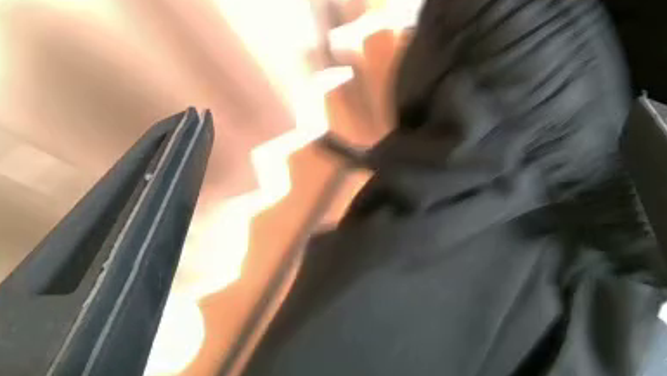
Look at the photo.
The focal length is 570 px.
### Could you estimate how far pixel (132,116) is from the camera?
a) 573 millimeters
b) 232 millimeters
c) 901 millimeters
d) 364 millimeters
c

### Pixel (132,116) from pixel (108,146), distance?
a) 41 millimeters
b) 58 millimeters
c) 20 millimeters
d) 29 millimeters
b

### Could you check which is nearer to the camera, pixel (108,146) or pixel (286,193)?
a) pixel (108,146)
b) pixel (286,193)
a

